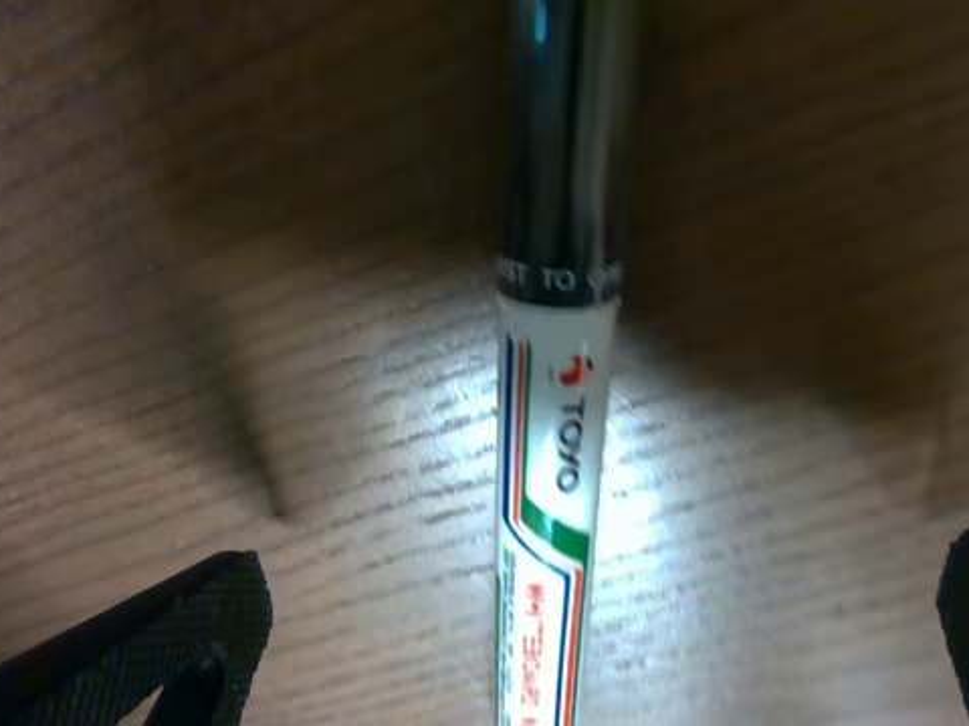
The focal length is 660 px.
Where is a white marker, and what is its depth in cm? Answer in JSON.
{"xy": [558, 265], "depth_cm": 7.5}
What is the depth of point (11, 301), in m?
0.093
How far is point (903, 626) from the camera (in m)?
0.116
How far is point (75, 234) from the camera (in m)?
0.089
